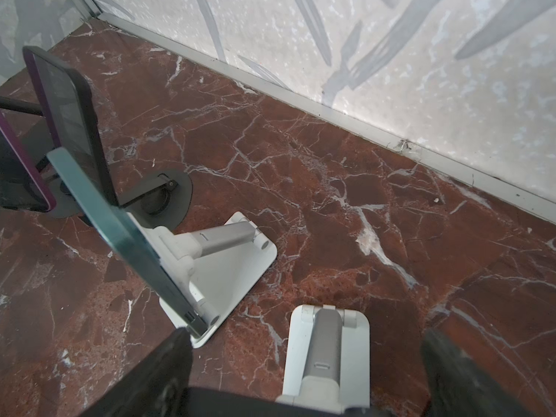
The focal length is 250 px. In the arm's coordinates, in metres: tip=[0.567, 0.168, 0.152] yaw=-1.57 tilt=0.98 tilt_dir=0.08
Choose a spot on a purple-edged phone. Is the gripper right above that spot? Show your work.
Purple-edged phone: at (10, 184)
Going straight down, the gripper lands at: (325, 344)
Error right in the image ~ -0.311 m
Error up in the image ~ 0.129 m
Image right, in the arm's axes = (cos(yaw), sin(yaw)) = (cos(-1.57), sin(-1.57)) = (0.001, -1.000)
Image up, in the arm's axes = (-sin(yaw), cos(yaw)) = (1.000, 0.001)
Move = error right * image right + error up * image up = -0.311 * (0.001, -1.000) + 0.129 * (1.000, 0.001) = (0.129, 0.311) m
Goal = tip + move = (0.567, 0.168) + (0.129, 0.311) = (0.696, 0.479) m
Distance to move = sqrt(0.129**2 + 0.311**2) = 0.337 m
Lined up (within 0.02 m)? 0.337 >= 0.02, so no
